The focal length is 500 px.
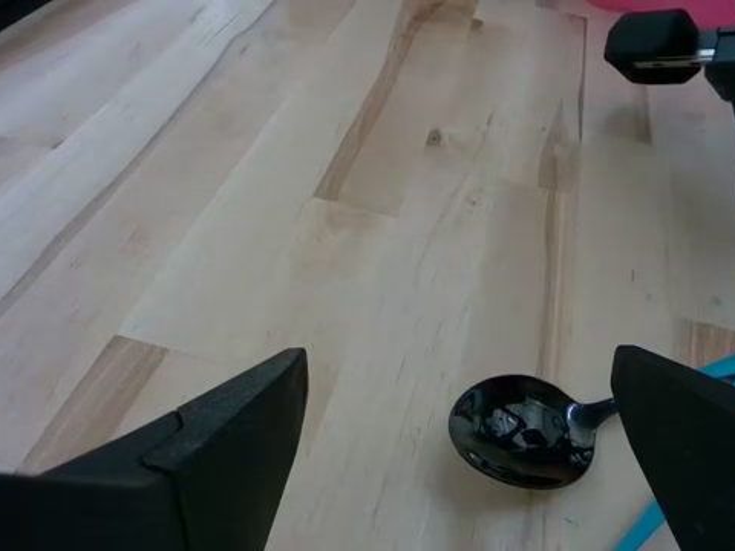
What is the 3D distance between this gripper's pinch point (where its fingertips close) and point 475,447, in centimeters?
5.0

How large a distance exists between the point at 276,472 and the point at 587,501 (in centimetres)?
12.4

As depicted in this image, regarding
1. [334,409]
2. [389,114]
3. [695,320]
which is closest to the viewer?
[334,409]

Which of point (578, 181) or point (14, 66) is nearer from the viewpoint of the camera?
point (578, 181)

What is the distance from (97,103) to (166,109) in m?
0.037

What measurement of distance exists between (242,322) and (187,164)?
0.332ft

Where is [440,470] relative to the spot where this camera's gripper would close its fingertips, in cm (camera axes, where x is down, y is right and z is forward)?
(4.7, 0.4, 6.1)

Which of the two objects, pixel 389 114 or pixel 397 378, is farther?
pixel 389 114

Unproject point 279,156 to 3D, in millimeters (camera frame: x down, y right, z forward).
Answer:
(-62, -45, 265)

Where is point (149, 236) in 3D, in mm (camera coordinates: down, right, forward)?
(-17, -96, 230)

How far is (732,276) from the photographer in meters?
0.224

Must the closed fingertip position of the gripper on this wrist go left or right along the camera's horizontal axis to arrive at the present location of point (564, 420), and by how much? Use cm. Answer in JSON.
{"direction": "right", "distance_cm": 4.6}

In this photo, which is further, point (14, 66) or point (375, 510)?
point (14, 66)

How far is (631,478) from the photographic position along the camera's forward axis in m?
0.167

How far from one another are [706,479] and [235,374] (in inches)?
6.16

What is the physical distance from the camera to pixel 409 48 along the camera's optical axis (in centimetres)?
33.9

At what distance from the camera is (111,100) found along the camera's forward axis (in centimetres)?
29.0

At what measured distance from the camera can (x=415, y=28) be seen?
355 mm

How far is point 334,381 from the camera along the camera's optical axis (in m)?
0.189

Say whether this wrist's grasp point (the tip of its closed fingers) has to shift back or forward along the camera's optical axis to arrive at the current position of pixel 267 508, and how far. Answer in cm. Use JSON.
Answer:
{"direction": "back", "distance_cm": 2.1}

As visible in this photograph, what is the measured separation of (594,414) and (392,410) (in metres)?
0.075

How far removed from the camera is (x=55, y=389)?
186 mm

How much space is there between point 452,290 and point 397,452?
2.96 inches

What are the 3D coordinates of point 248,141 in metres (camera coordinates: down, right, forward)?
(-0.071, -0.063, 0.272)

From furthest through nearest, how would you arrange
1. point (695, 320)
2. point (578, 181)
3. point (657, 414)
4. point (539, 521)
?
point (578, 181) → point (695, 320) → point (539, 521) → point (657, 414)

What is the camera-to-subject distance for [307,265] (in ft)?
0.730

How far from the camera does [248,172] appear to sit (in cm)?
25.8
